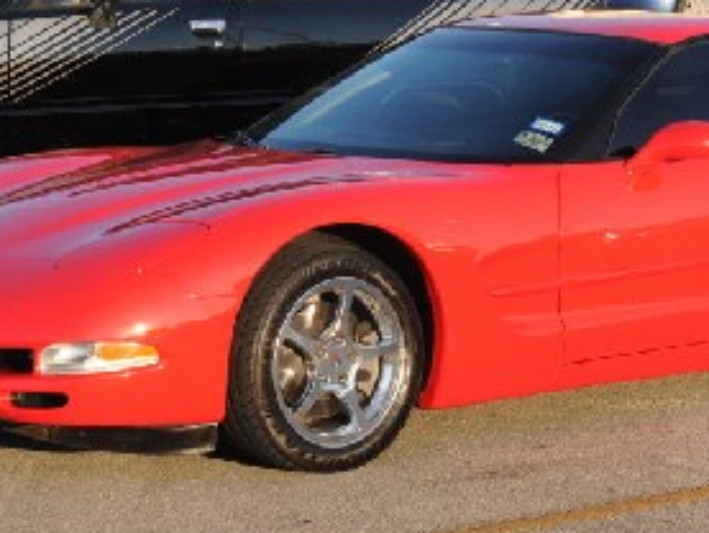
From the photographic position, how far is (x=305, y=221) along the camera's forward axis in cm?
770

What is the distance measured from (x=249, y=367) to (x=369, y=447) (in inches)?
19.0

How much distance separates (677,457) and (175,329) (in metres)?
1.61

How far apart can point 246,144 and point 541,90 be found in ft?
3.32

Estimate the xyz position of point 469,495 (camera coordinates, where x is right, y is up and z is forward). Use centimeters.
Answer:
(32, -64, 751)

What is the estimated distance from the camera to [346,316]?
25.6 ft

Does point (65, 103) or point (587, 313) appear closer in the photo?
point (587, 313)

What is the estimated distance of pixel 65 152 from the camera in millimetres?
9099

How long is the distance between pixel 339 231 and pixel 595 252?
84 centimetres

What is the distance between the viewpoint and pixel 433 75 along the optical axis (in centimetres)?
899

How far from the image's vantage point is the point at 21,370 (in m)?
7.45

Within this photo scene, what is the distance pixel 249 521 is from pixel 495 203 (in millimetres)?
1424

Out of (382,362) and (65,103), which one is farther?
(65,103)

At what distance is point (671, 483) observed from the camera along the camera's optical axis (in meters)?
7.66

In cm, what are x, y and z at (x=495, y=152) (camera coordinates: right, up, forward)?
(44, 36, 839)

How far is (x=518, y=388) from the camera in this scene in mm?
8105

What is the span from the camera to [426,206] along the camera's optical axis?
7.95m

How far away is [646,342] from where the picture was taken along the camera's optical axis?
8.33 meters

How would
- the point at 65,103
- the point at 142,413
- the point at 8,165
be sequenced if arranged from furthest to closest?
the point at 65,103 → the point at 8,165 → the point at 142,413

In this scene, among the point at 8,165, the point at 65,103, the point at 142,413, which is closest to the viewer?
the point at 142,413

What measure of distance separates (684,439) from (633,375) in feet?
0.87

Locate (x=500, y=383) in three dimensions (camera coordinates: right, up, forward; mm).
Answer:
(438, -350, 8061)

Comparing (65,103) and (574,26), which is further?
(65,103)
